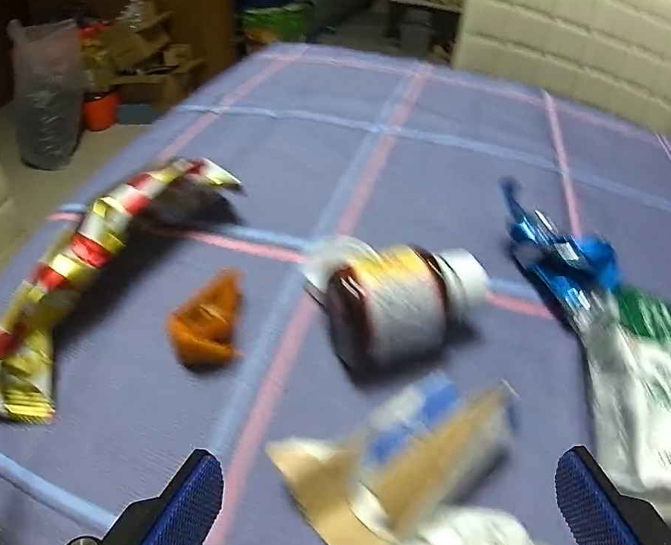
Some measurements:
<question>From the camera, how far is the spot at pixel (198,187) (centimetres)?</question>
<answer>The spot at pixel (198,187) sits about 25.1 centimetres away.</answer>
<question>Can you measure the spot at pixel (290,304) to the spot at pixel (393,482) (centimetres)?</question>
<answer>Straight line: 11.6 centimetres.</answer>
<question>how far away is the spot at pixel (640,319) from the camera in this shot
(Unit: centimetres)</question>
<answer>It's about 17.5 centimetres away.</answer>
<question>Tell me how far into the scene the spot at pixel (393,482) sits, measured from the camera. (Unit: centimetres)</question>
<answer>The camera is 13.2 centimetres from the spot at pixel (393,482).</answer>
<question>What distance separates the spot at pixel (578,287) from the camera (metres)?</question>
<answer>Maybe 0.221 metres.</answer>
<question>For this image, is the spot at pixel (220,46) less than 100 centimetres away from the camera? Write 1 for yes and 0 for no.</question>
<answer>0</answer>
